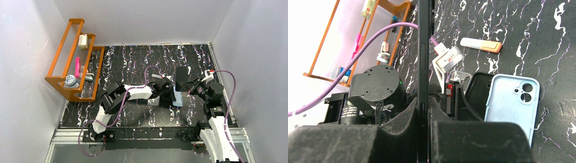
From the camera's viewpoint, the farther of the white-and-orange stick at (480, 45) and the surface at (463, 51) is the surface at (463, 51).
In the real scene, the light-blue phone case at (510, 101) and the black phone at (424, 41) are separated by 234 millimeters, point to point.
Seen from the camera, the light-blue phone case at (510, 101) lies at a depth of 268 millimeters.
